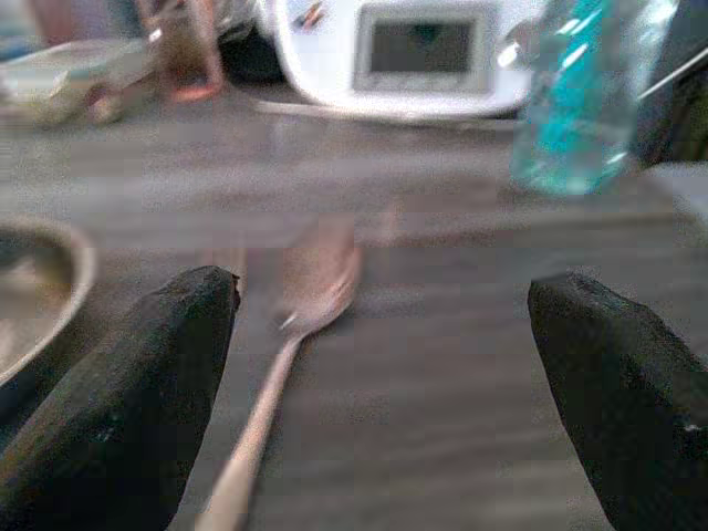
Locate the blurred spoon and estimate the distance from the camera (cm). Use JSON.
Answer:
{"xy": [290, 332], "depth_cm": 19.9}

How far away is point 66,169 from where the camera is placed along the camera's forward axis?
1.175 feet

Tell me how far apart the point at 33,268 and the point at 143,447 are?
0.664 feet

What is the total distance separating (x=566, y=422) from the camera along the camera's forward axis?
0.084 m

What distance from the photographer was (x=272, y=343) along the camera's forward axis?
19.4 centimetres

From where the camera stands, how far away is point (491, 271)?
0.751 ft

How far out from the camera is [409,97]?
39.5 centimetres

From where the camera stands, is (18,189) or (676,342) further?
(18,189)

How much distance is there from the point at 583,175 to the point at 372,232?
0.149 m

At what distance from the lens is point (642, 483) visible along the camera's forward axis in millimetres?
64

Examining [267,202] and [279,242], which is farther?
[267,202]

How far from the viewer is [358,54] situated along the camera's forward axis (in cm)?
40.6

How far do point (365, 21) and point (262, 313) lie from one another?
0.318m

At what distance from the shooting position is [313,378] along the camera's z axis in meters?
0.178

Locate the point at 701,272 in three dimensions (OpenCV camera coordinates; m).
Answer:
(0.174, 0.008, 0.223)

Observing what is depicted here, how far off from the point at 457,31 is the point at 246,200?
0.810 feet

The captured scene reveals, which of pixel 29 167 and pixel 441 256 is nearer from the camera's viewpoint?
pixel 441 256

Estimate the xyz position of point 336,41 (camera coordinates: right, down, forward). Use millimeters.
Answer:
(-17, -198, 411)
